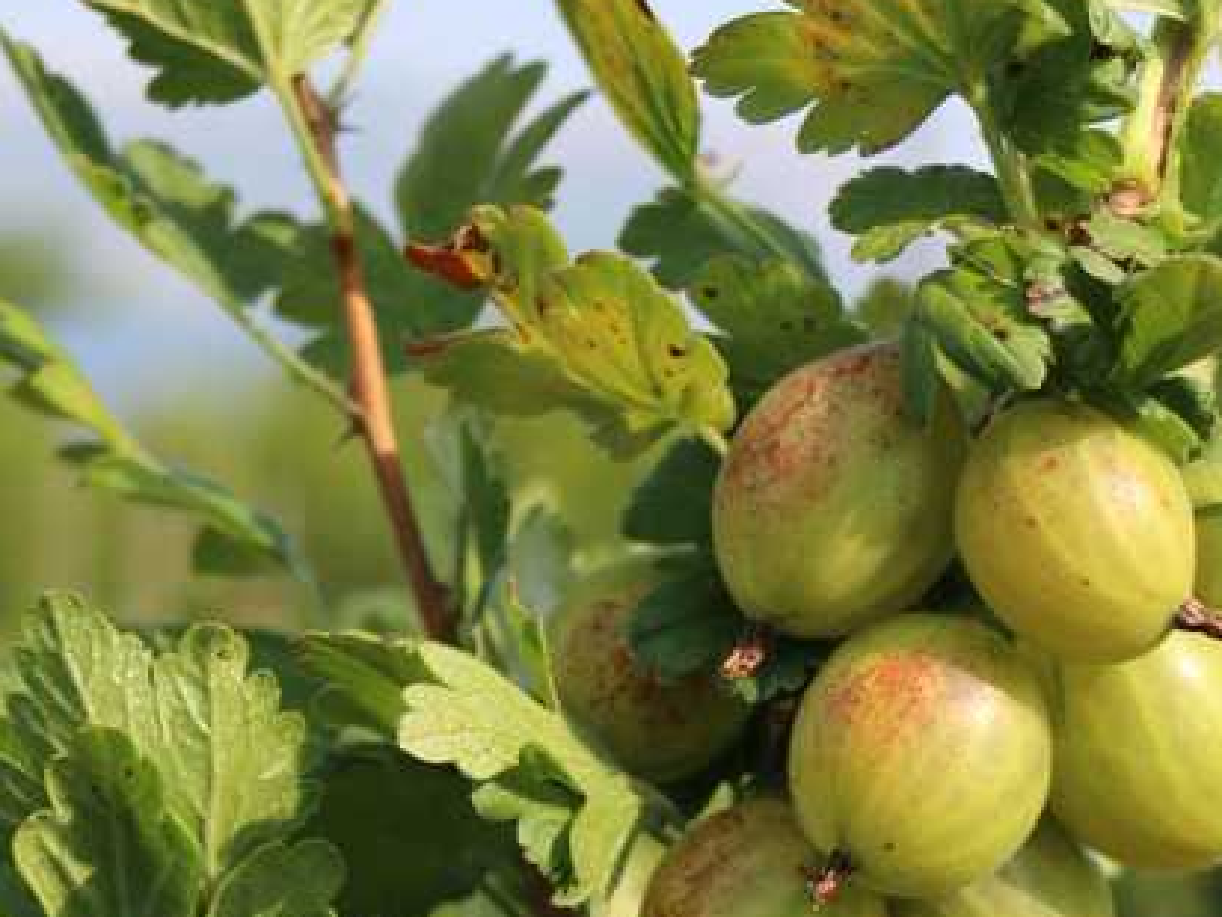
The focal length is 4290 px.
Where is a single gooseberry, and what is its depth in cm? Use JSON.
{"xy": [837, 497], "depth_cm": 30.2}
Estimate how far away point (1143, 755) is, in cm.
31.0
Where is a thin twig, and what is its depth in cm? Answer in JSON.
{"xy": [372, 357], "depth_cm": 35.4}
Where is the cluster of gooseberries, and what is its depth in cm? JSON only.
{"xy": [932, 770], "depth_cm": 29.8}
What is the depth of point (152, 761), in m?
0.31
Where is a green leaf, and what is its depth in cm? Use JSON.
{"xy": [126, 906], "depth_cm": 31.3}
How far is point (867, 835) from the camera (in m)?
0.29
